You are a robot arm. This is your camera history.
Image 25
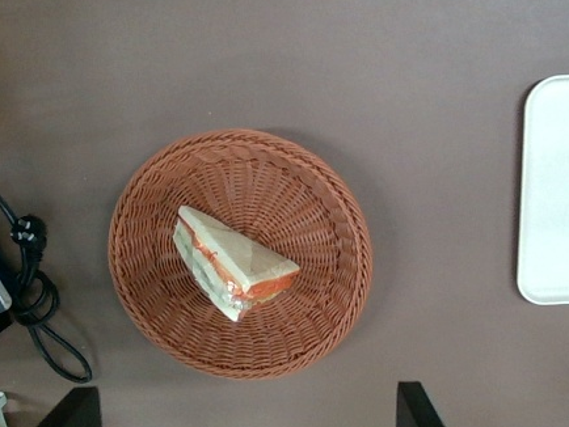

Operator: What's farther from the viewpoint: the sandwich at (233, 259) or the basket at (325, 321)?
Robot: basket
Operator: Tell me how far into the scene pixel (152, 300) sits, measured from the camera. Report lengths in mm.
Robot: 609
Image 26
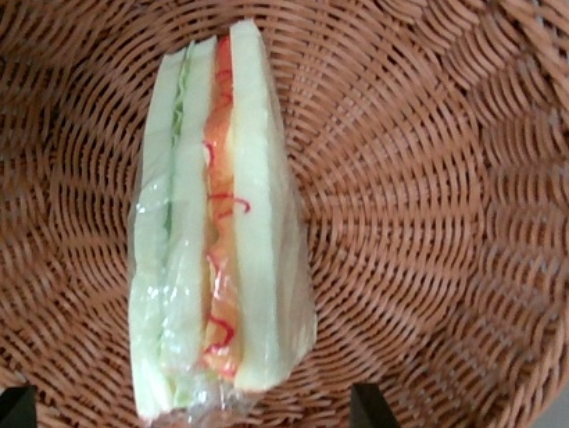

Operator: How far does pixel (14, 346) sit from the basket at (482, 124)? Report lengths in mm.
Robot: 245
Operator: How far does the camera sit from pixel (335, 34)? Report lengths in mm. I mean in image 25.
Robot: 542
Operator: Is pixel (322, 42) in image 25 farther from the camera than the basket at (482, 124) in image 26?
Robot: yes
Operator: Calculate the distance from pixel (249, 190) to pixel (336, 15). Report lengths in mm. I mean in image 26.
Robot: 98
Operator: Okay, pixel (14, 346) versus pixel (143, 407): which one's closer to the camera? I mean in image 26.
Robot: pixel (143, 407)
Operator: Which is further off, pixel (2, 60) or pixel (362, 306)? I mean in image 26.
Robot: pixel (362, 306)
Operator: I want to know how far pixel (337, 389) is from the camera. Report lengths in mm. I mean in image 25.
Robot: 655
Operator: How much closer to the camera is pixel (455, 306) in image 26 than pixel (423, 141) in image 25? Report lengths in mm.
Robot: 295
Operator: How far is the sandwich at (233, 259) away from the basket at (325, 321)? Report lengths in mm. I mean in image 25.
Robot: 151
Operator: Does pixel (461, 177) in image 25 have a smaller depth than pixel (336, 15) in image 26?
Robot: no
